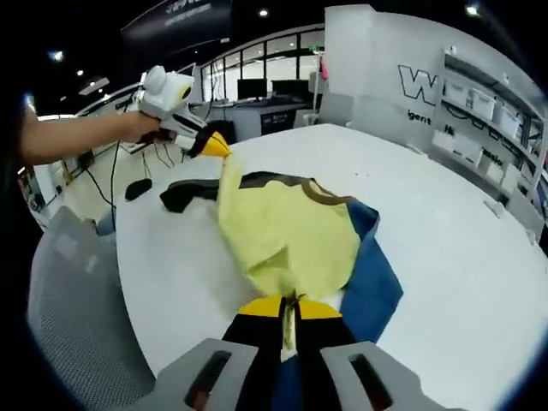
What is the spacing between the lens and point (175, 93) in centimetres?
18.4

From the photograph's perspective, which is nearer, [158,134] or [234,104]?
[158,134]

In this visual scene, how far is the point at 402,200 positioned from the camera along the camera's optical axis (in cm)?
37.9

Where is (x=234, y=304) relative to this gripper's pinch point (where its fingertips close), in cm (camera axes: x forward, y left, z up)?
(7.1, 7.3, -5.6)

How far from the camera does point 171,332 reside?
15.6 centimetres

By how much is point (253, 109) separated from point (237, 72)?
3.481m

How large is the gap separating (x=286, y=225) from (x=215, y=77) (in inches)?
252.21

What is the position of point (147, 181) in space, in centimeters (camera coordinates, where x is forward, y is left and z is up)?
(42.8, 41.3, 10.0)

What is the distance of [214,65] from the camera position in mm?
4108

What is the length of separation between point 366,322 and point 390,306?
4.1 centimetres

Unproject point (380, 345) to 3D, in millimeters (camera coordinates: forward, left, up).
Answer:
(148, -113, -155)

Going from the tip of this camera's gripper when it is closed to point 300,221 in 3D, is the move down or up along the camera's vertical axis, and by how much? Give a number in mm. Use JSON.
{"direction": "up", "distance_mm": 42}

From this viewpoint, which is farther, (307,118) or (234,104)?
(234,104)

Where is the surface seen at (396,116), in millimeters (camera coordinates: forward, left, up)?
(1131, -936, 807)

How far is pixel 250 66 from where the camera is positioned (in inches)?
139.54

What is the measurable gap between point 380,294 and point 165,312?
28.3 centimetres

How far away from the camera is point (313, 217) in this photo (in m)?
0.322

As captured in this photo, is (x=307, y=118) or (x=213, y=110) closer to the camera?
(x=307, y=118)

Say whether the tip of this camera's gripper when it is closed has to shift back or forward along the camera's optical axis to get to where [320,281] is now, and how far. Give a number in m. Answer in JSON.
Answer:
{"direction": "forward", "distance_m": 0.097}

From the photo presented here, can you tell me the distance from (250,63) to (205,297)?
5.304 meters

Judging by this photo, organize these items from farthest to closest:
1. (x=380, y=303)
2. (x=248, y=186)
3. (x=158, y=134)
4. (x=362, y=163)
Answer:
(x=362, y=163)
(x=248, y=186)
(x=158, y=134)
(x=380, y=303)

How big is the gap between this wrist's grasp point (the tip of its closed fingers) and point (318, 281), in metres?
0.108

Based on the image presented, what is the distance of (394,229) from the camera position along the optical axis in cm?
30.3

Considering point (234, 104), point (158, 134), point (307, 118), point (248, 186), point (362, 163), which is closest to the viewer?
point (158, 134)

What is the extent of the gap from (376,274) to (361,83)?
2.563 metres

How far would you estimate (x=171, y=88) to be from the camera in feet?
0.580

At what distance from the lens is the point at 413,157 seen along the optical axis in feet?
2.175
